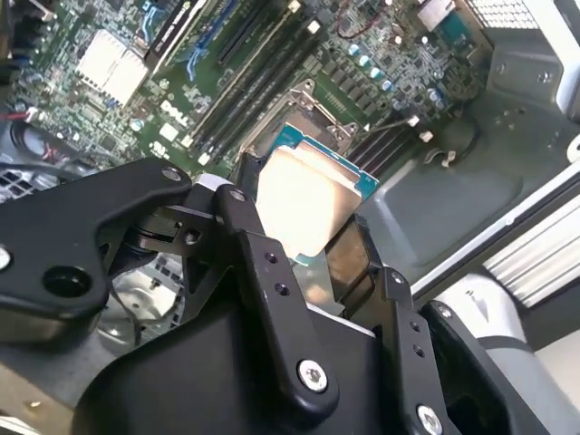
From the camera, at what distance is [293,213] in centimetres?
14.5

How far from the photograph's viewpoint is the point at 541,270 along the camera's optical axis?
1.448 feet

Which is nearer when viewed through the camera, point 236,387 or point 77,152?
point 236,387

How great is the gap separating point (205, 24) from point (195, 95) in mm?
73

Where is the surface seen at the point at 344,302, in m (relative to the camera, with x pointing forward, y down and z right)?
(0.133, 0.032, 0.021)

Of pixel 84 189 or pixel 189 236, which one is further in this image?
pixel 189 236

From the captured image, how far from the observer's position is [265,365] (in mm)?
65

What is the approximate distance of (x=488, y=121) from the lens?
28.8cm

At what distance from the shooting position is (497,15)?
0.23m

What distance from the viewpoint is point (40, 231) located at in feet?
0.22

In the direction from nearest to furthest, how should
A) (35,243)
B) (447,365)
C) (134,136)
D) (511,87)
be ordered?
(35,243) < (447,365) < (511,87) < (134,136)

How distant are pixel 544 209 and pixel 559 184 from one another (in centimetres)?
1.6

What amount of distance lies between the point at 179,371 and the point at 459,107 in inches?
13.24

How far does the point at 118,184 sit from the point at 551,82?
22.9 centimetres

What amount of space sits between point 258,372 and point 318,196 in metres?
0.09

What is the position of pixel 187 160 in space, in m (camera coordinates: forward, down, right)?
(0.342, -0.054, -0.097)

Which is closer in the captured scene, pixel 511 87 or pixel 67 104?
pixel 511 87

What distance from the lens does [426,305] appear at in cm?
11.6

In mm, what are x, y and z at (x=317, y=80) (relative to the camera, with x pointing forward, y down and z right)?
(308, -118, 24)

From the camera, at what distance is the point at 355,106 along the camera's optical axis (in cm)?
32.0

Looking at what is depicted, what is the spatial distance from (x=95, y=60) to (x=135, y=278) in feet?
0.60

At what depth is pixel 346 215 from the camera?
0.15 metres

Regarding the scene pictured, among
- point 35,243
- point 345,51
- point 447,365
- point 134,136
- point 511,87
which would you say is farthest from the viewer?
point 134,136
